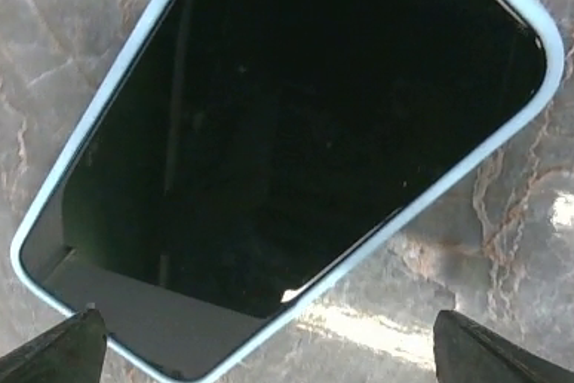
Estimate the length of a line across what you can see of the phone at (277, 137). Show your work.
Actual size ≈ 7.8 cm
Edges: (148, 6), (381, 244)
Size in pixels = √((381 - 148)² + (244 - 6)²) = 333 px
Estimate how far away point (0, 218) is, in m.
0.186
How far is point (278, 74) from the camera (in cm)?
12.9
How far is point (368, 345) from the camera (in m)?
0.175
